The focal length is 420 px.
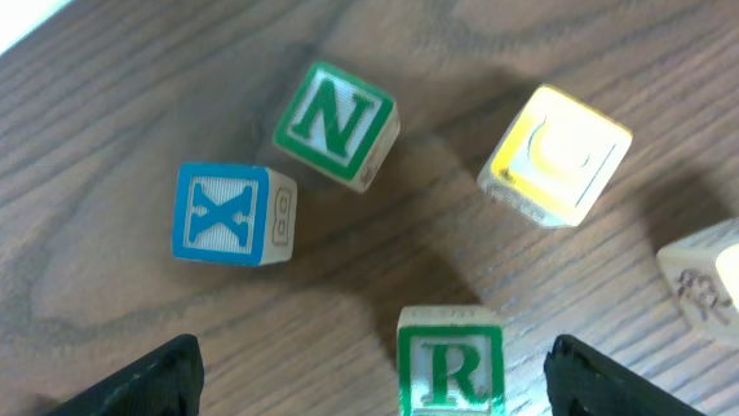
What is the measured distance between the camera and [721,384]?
0.446 feet

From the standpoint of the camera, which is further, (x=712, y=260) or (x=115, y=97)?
(x=115, y=97)

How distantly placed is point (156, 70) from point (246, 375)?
0.12 metres

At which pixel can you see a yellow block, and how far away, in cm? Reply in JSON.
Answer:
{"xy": [557, 155], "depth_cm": 11.7}

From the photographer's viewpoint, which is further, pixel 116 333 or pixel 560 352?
pixel 116 333

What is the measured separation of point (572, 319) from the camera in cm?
14.3

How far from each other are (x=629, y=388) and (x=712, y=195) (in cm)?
10.7

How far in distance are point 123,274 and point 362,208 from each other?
98 mm

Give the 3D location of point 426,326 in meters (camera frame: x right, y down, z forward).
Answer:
(0.016, 0.034, 0.119)

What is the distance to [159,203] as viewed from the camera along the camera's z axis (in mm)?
165

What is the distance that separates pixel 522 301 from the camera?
0.14 meters

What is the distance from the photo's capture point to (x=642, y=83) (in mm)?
144

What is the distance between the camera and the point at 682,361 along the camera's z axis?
138mm

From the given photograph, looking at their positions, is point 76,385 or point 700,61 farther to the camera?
point 76,385

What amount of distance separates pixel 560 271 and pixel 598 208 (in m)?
0.03

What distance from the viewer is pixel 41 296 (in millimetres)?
168

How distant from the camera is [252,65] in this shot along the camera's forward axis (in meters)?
0.16

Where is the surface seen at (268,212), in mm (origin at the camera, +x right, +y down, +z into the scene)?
(-31, 1, 128)
